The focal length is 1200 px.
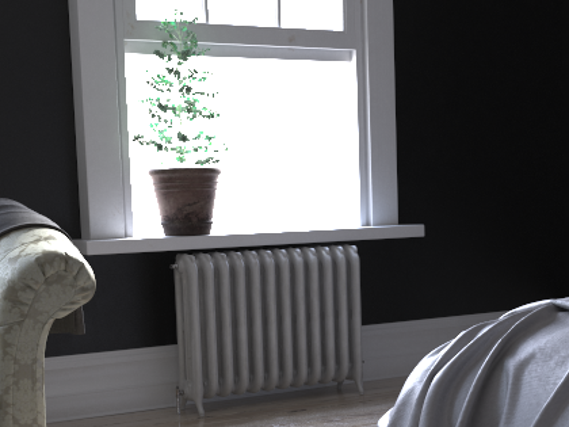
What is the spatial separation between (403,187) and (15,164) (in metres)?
2.29

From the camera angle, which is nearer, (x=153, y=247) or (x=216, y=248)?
(x=153, y=247)

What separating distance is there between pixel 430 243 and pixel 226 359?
1.68 m

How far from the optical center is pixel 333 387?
682 centimetres

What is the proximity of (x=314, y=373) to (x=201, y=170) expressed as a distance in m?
1.25

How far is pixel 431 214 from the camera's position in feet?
23.7

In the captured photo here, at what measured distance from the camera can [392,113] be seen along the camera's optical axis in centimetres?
693

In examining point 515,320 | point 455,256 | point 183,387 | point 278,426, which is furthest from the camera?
point 455,256

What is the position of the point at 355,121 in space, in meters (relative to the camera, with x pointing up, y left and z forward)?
(0.52, -0.41, 6.88)

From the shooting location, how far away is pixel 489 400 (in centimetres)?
397

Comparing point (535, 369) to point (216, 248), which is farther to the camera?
point (216, 248)

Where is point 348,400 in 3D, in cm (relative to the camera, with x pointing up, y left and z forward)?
(-100, -34, 639)

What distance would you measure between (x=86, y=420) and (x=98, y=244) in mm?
912

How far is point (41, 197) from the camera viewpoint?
20.0ft

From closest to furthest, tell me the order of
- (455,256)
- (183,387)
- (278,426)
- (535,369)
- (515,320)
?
(535,369) → (515,320) → (278,426) → (183,387) → (455,256)

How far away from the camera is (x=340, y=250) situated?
6510 millimetres

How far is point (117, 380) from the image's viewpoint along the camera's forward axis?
20.6ft

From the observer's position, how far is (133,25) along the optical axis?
6226 mm

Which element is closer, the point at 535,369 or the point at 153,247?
the point at 535,369

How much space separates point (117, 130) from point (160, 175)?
304 millimetres

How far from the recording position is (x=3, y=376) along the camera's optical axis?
4.34 meters

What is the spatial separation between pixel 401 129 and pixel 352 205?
57 cm

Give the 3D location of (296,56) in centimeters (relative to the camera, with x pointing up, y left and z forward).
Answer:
(86, -7, 673)
